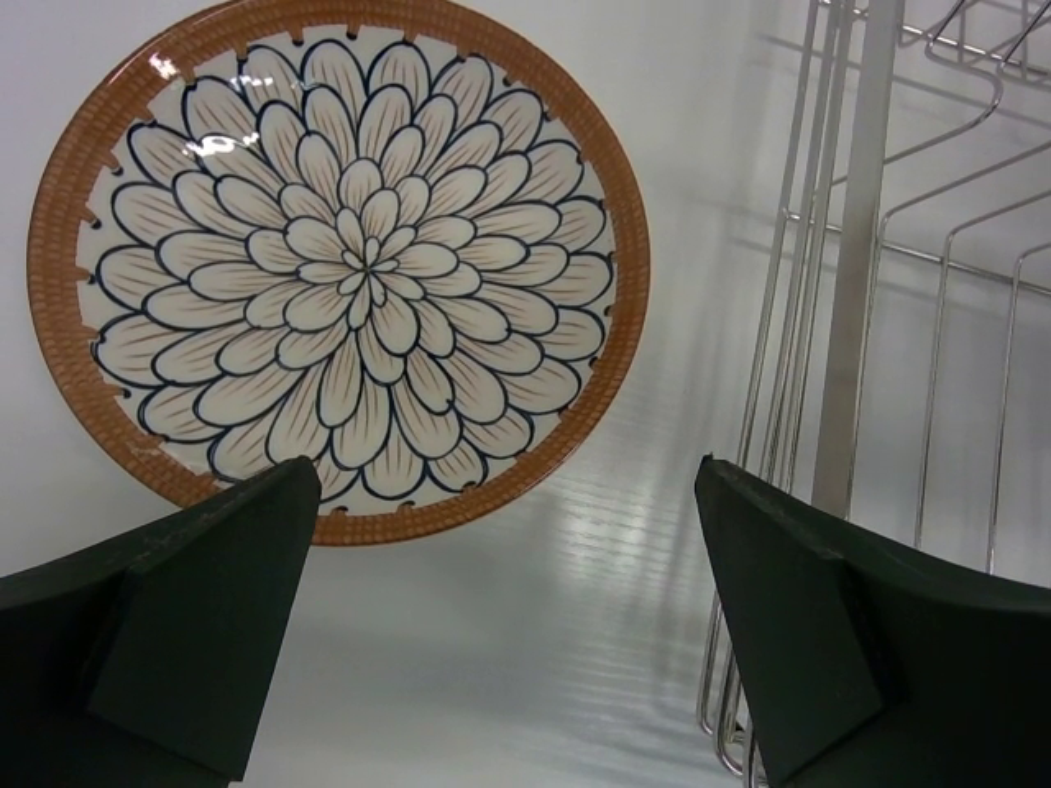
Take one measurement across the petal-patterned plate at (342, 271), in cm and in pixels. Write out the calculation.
True size ≈ 20.2 cm
Edges: (28, 273), (647, 273)
Size in the image = 647 - 28 = 619 px
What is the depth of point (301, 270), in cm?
24.1
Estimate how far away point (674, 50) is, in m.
0.29
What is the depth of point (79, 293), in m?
0.21
